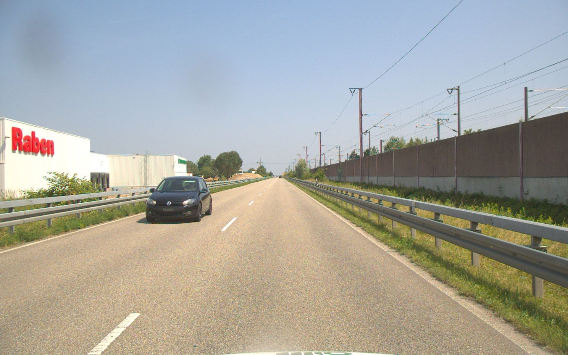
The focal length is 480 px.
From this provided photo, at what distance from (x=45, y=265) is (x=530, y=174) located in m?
18.1

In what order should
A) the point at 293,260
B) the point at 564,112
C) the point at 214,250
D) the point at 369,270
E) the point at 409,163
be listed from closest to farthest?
the point at 369,270, the point at 293,260, the point at 214,250, the point at 564,112, the point at 409,163

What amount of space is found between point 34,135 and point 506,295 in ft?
179

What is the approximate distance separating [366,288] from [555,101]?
4420cm

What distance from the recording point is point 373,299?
6083mm

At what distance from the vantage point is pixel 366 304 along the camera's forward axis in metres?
5.81

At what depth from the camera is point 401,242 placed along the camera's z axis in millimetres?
10114

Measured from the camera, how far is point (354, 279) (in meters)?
7.17

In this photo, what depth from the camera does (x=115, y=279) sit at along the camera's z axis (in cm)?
705

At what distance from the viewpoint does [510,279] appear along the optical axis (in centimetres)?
736

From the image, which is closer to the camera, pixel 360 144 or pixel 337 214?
pixel 337 214

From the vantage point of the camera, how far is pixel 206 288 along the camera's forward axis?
6445 mm

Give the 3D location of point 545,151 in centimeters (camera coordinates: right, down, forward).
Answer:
(989, -85, 1843)

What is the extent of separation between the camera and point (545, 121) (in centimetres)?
1835

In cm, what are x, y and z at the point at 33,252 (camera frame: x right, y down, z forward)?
(-511, 149, 957)

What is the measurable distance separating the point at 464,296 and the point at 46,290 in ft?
18.1

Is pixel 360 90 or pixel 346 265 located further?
pixel 360 90

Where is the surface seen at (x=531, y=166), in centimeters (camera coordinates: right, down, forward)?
(989, -30, 1946)

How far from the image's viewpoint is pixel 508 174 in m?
21.3

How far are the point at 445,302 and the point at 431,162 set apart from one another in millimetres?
27493

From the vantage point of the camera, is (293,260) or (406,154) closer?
(293,260)

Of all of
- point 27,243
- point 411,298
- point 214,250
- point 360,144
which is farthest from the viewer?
point 360,144

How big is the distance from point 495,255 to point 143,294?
4.91 meters
